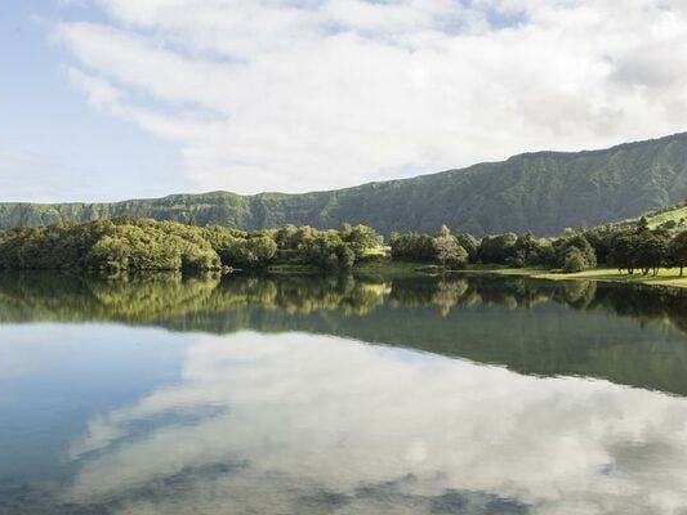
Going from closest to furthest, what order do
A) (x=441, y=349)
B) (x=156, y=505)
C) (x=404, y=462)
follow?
(x=156, y=505)
(x=404, y=462)
(x=441, y=349)

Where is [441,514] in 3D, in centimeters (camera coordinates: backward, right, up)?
(-1611, 255, -674)

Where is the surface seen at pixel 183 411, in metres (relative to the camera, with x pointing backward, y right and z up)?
(-25.98, -6.91, -6.66)

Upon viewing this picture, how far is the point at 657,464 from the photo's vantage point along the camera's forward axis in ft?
67.3

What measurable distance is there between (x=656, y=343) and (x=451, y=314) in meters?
20.7

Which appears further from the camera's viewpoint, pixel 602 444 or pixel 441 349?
pixel 441 349

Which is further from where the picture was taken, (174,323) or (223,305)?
(223,305)

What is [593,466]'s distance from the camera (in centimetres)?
2016

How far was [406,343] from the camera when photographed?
44.7 metres

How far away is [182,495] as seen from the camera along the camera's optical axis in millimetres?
17007

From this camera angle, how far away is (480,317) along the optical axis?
2333 inches

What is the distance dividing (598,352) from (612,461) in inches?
848

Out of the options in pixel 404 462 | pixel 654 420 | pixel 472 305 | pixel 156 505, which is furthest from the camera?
pixel 472 305

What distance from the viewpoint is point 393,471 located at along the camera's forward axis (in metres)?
19.2

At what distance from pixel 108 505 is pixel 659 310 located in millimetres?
60627

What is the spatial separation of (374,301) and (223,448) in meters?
56.9

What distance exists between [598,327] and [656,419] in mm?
27369

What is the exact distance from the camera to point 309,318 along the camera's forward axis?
5950 centimetres

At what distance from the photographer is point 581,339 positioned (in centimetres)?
4604

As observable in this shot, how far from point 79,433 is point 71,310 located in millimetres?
47180

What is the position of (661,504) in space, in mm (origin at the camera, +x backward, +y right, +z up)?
(-17305, 8771, -6829)

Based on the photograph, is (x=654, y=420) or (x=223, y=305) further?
(x=223, y=305)

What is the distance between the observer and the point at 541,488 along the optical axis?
18187 mm
